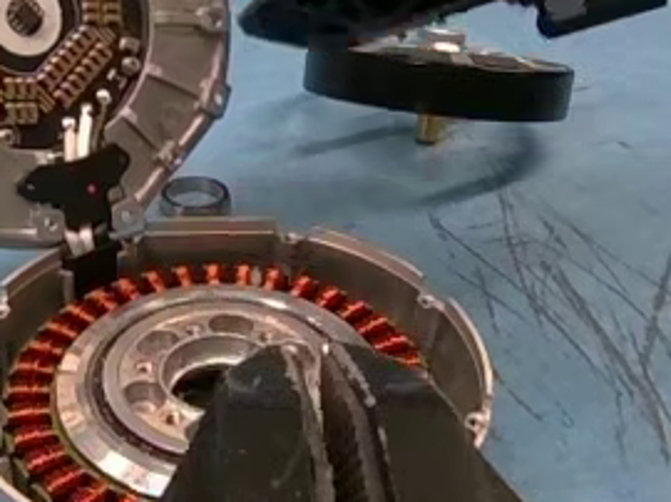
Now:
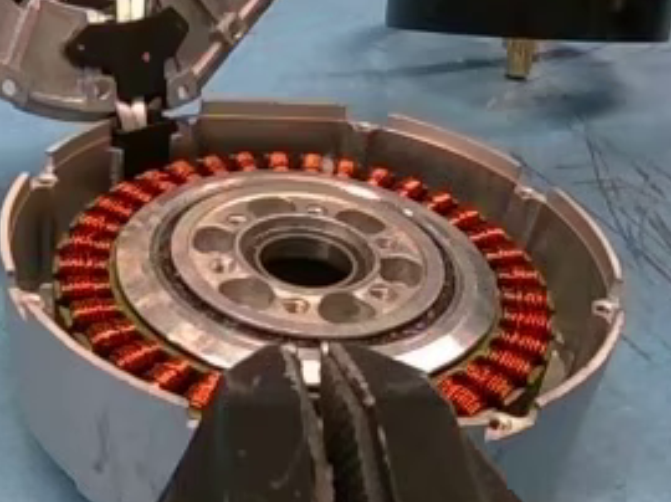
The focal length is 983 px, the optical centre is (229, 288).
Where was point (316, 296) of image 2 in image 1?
hidden
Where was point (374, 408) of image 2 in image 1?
on the gripper
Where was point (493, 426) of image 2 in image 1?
out of view
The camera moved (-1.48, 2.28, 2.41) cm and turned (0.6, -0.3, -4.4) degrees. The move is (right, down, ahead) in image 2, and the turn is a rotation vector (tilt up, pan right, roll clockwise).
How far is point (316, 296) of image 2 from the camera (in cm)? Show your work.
Match in image 1: hidden, so can't triangulate
Estimated depth ≈ 14.8 cm
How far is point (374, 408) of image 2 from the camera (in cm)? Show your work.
Match in image 1: it moves with the camera, so can't triangulate
Estimated depth ≈ 8.2 cm
